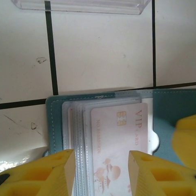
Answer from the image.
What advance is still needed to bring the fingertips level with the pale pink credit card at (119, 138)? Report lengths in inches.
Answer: 1.5 inches
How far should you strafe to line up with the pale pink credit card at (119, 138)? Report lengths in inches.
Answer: Right: 0.6 inches
